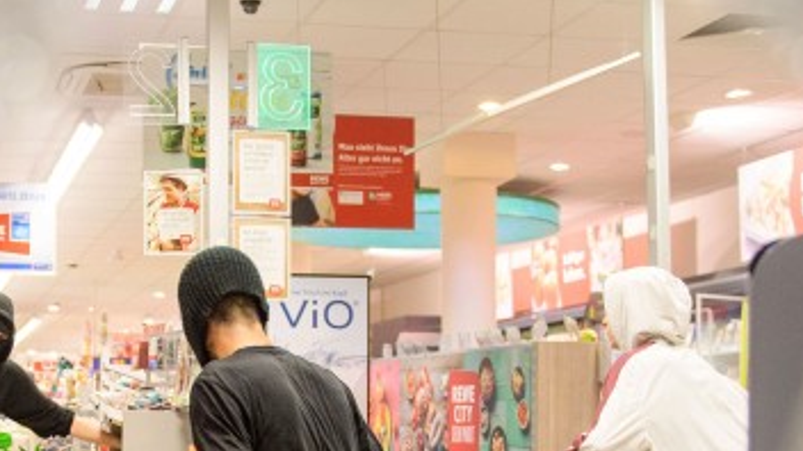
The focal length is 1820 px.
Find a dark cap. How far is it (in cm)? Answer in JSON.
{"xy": [213, 290], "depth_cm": 373.1}
